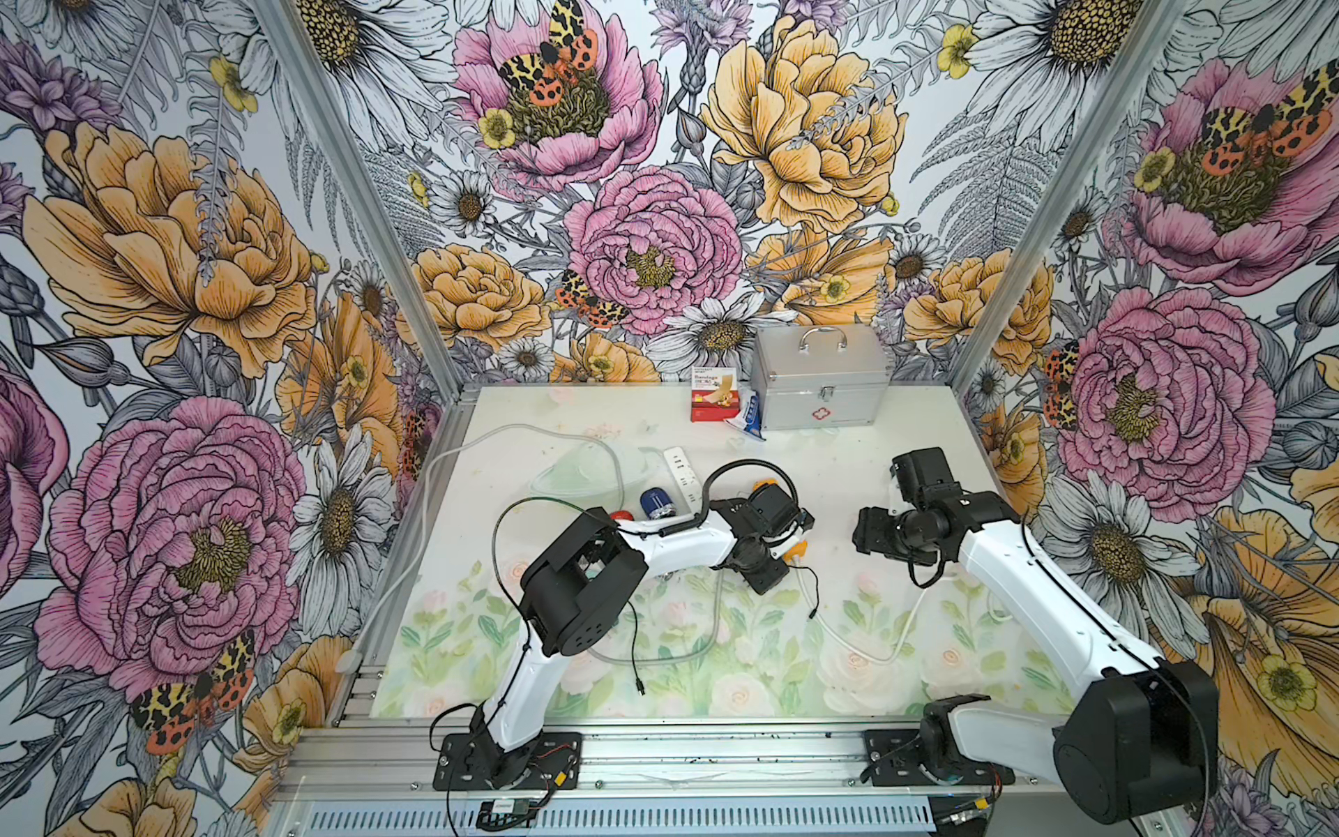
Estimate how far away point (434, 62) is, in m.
0.78
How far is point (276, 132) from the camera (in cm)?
74.5
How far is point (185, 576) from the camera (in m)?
0.60
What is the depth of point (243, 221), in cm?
67.8
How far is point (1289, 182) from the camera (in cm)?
58.9
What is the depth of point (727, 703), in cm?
80.5
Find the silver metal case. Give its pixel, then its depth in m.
(830, 374), 1.049 m
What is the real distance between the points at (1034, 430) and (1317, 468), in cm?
44.6
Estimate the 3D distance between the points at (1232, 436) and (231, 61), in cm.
132.0
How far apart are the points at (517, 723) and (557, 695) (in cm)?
20.9
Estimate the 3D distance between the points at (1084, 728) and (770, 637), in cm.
49.2
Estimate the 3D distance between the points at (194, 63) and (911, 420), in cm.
127.4
